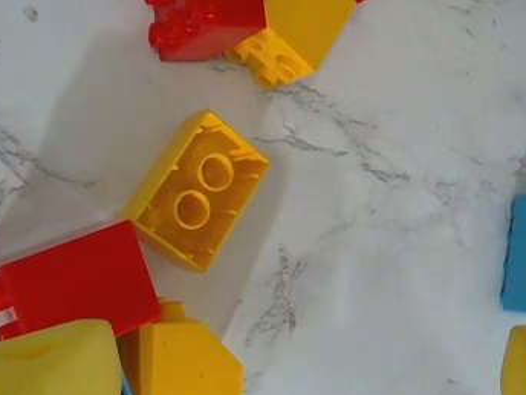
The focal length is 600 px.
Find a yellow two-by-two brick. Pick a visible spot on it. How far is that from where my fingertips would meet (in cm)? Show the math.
Where the fingertips would meet: pixel (311, 354), depth ≈ 9.5 cm
Yellow two-by-two brick: pixel (202, 187), depth ≈ 20.9 cm
Ahead = object depth - fingertip depth = 20.9 - 9.5 = 11.4 cm
Right of the fingertips ≈ -3.7 cm
Down from the fingertips ≈ -2.3 cm
Total distance = sqrt(ahead^2 + right^2 + down^2) = sqrt(11.4^2 + (-3.7)^2 + (-2.3)^2) = 12.2 cm
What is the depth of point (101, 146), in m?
0.210
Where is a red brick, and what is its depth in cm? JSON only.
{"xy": [71, 279], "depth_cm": 17.1}
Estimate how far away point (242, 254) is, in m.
0.237
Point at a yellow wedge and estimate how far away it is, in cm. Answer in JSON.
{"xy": [178, 371], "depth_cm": 18.6}
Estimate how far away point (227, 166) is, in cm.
21.4
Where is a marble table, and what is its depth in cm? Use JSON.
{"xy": [430, 325], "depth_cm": 29.0}
